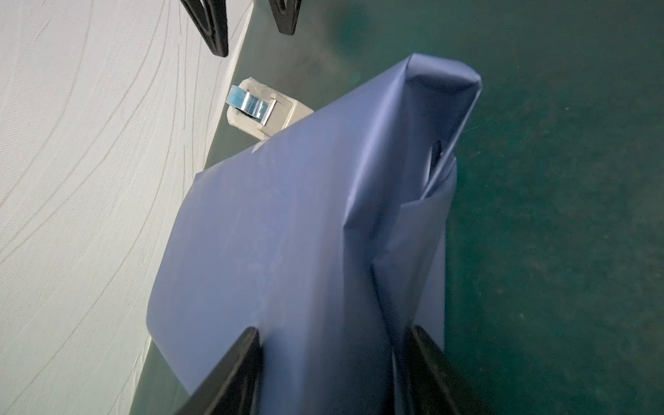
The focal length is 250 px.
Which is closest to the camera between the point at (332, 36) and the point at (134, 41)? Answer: point at (332, 36)
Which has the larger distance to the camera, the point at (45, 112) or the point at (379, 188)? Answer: point at (45, 112)
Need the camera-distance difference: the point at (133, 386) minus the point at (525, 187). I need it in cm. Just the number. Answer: 28.2
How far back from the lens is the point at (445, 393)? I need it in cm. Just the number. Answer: 6.4
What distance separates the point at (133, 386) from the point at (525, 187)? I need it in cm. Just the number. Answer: 56.6
